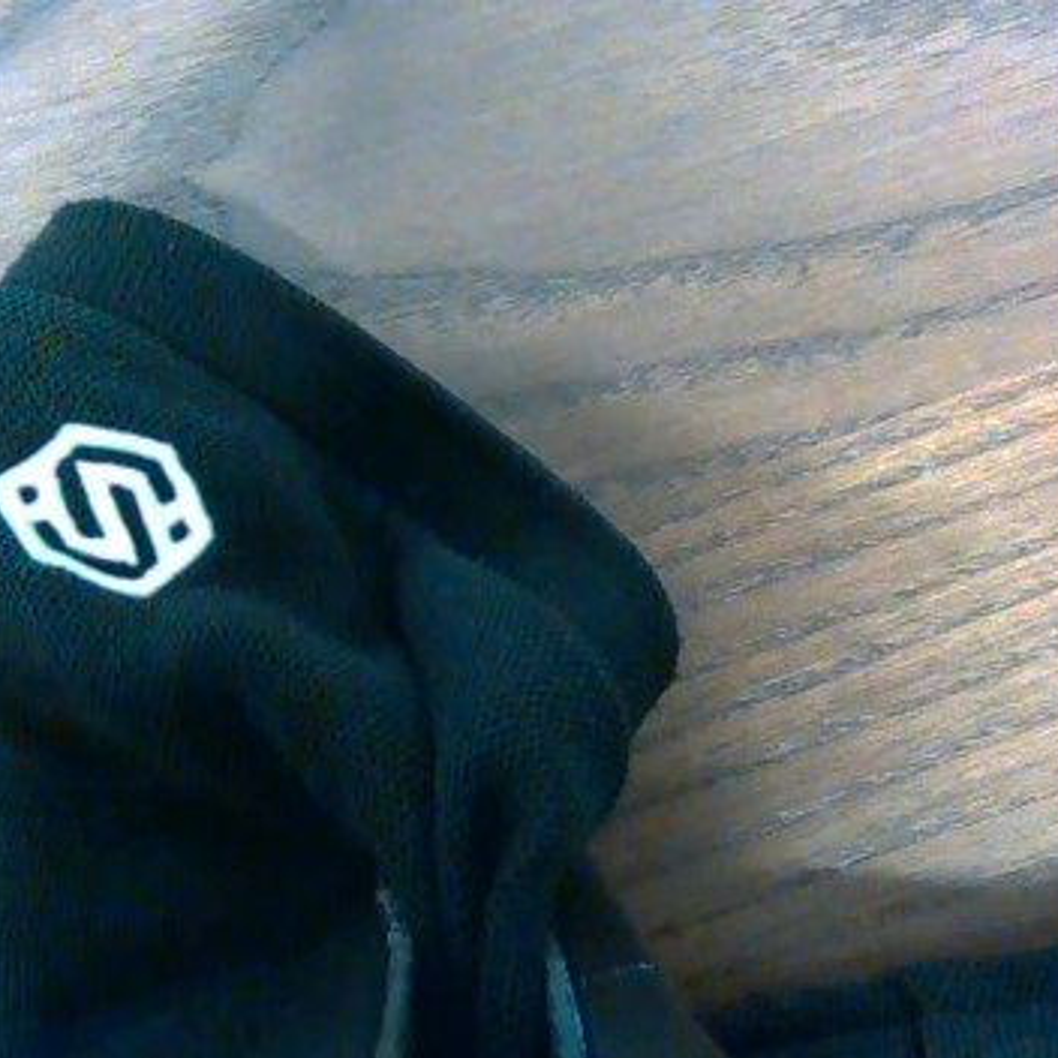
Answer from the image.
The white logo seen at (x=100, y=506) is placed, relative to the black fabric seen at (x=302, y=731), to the left in this shot.
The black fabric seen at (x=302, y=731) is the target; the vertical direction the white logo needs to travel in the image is down.
